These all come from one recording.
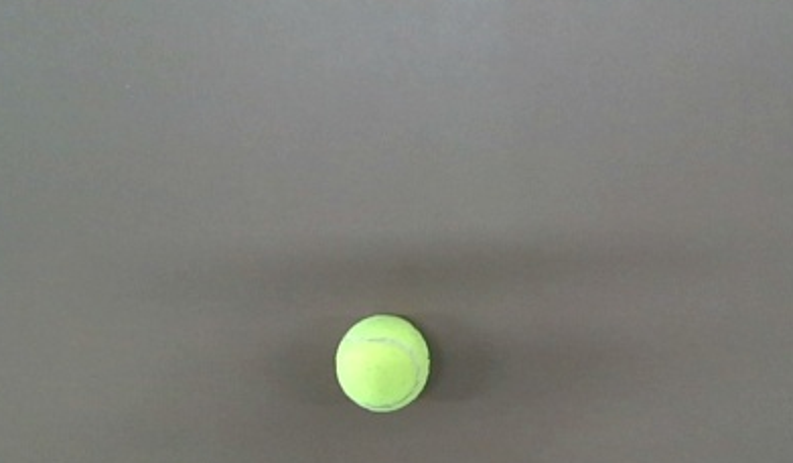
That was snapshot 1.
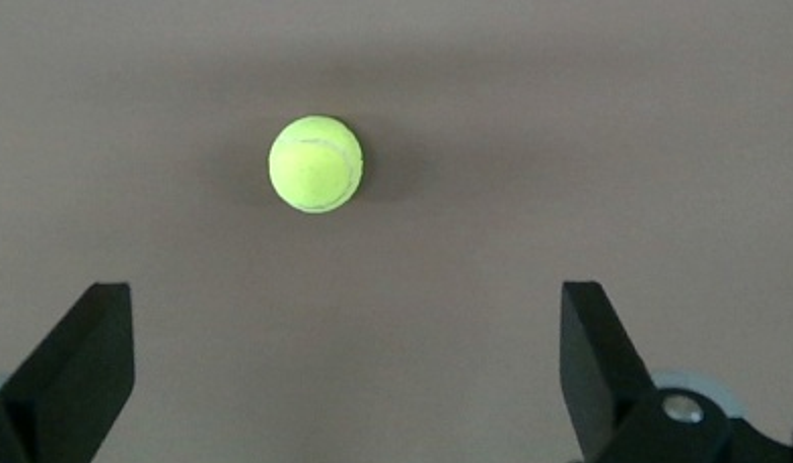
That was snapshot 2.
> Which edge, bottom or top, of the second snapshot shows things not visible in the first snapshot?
Bottom.
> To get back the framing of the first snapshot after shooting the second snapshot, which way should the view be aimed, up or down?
Up.
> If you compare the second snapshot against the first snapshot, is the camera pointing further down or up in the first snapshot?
Up.
